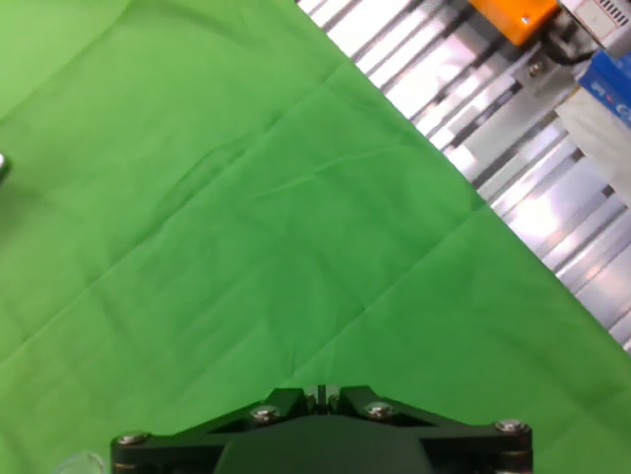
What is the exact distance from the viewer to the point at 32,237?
0.56m

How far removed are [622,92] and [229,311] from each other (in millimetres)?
362

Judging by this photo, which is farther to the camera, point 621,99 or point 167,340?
point 167,340

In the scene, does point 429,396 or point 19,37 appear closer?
point 429,396

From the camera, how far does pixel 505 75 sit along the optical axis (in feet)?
1.72

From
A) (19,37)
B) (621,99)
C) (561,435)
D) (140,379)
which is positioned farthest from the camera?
(19,37)

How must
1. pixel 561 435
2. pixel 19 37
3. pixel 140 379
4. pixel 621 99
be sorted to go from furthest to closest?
pixel 19 37 > pixel 140 379 > pixel 561 435 > pixel 621 99

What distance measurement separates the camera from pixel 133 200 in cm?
55.1

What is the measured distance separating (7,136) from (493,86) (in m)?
0.45

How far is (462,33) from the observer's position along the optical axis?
0.53m

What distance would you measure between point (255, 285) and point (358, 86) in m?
0.20

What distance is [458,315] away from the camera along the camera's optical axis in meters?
0.50

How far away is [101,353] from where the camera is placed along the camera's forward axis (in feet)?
1.77

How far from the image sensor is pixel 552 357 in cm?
48.8

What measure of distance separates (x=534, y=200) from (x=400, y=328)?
0.16m

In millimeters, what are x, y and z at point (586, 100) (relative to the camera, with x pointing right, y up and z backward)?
(222, 111, -480)

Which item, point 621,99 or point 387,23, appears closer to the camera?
point 621,99

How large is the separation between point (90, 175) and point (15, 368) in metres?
0.18

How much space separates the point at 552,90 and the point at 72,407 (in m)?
0.51

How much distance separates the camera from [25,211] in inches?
22.13

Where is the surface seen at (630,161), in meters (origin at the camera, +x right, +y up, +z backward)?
(0.259, 0.062, -0.483)

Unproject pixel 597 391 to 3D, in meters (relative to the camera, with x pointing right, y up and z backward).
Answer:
(0.228, -0.125, -0.478)

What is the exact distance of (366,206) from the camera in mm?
523
